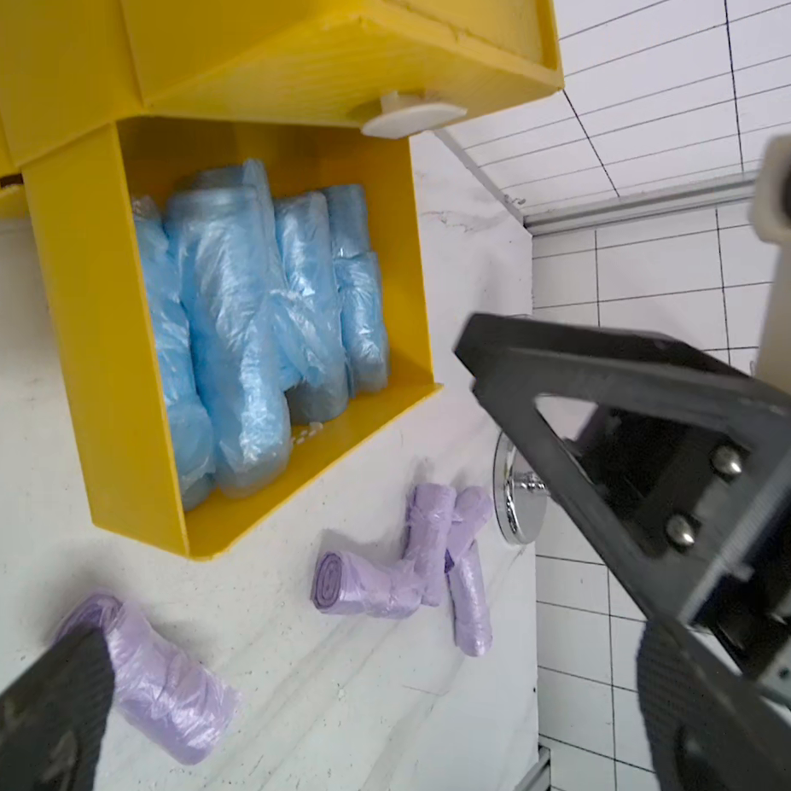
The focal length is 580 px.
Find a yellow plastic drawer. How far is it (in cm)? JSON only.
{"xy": [119, 371], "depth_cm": 19.0}
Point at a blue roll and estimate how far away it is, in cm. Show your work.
Pixel: (221, 247)
Opposite edges: (211, 188), (266, 483)
Size in pixels = √((266 − 211)² + (483 − 188)²) = 300 px
True size ≈ 10.7 cm
Distance from the camera = focal length × true size ÷ size in pixels = 580 × 10.7 ÷ 300 = 20.7 cm
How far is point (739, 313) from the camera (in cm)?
75.8
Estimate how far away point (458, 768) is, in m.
0.58
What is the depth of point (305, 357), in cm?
28.9
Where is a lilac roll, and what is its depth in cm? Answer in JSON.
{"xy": [357, 588], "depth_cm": 42.0}
